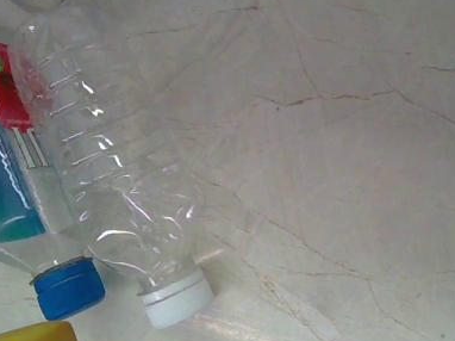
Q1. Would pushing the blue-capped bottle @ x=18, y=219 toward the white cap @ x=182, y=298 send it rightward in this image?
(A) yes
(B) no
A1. (A)

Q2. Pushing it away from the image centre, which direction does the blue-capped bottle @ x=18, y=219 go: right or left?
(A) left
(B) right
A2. (A)

